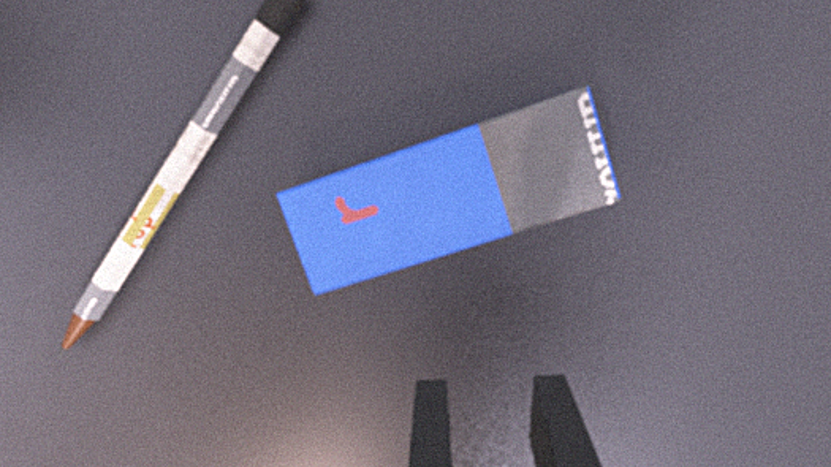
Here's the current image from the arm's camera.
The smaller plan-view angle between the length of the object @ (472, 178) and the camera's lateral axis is 19 deg.
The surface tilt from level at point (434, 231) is 0 deg.
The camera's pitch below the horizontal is 78 deg.
